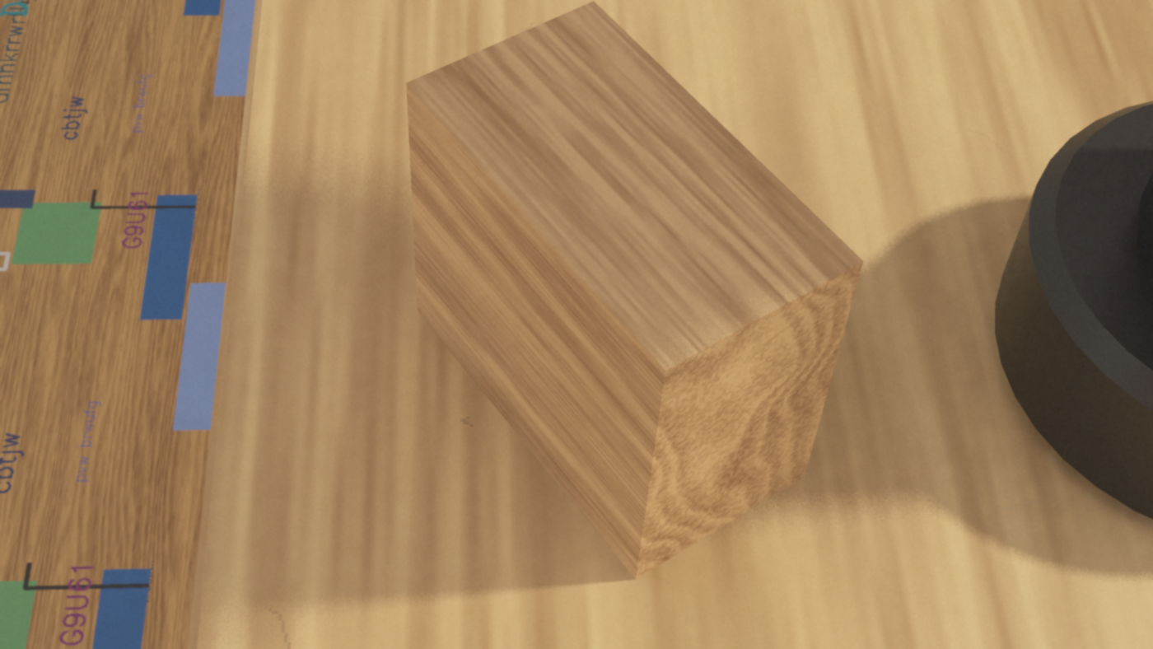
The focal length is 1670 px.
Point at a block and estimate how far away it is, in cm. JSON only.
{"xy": [623, 281], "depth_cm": 26.3}
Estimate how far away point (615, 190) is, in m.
0.275
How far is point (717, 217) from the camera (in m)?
0.272
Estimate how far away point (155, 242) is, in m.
1.144
